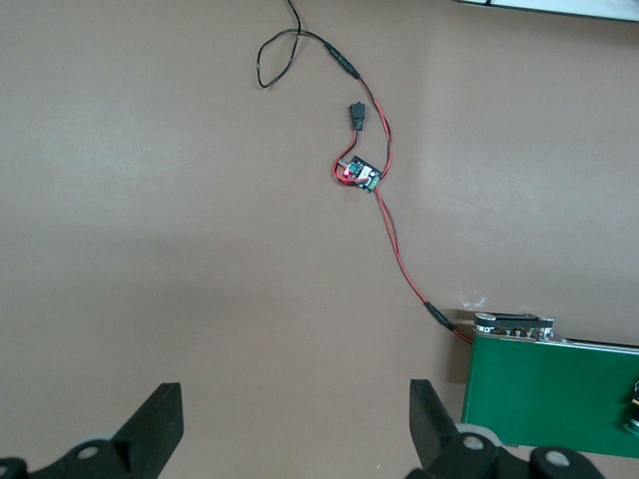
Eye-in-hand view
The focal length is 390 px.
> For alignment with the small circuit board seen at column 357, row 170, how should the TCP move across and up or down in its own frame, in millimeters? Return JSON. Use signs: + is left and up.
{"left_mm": -61, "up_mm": 134}
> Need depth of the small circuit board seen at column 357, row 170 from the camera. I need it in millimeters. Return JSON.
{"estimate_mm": 564}
